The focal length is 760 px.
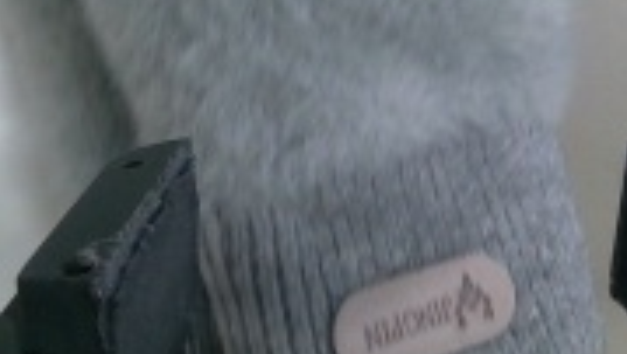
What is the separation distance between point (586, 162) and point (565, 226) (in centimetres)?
3.4

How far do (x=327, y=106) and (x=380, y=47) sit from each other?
1.8cm

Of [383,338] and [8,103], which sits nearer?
[383,338]

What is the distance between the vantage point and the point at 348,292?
152 mm

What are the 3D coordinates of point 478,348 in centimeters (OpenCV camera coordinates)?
(3.4, 3.5, 15.6)

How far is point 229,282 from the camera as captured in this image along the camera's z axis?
151mm

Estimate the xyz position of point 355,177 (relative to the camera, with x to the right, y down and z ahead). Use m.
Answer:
(0.009, 0.000, 0.154)

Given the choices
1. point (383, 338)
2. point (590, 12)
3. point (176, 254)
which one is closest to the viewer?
point (176, 254)

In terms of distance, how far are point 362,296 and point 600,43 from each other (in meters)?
0.088

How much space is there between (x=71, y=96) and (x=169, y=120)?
2.13 inches

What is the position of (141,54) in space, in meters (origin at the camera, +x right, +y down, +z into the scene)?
(-0.035, -0.025, 0.157)

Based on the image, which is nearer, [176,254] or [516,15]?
[176,254]

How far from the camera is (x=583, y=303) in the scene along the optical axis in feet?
0.530

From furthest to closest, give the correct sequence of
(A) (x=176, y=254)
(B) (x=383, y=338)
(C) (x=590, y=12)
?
(C) (x=590, y=12)
(B) (x=383, y=338)
(A) (x=176, y=254)

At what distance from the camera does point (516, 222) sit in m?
0.160

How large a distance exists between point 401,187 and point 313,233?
0.020m

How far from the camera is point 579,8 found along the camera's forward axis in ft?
0.609

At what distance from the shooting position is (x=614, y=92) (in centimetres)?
18.3

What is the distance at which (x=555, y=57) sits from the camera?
6.71 inches

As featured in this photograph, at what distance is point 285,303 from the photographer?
151mm

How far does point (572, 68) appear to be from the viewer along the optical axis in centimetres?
19.0

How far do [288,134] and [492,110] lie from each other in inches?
1.79

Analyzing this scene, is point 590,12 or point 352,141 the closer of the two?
point 352,141
